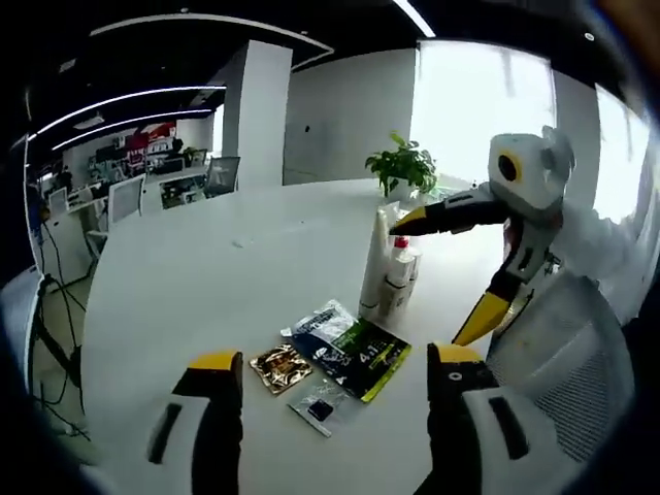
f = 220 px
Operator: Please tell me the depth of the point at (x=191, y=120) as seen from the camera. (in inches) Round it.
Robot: about 163in
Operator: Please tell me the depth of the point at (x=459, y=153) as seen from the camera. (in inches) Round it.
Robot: about 78in
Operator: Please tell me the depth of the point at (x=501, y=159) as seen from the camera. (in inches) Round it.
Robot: about 5in
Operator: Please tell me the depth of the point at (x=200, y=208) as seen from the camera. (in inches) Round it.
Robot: about 31in
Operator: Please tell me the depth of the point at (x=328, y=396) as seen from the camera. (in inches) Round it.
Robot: about 8in
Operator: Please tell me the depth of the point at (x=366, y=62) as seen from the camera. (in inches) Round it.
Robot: about 88in
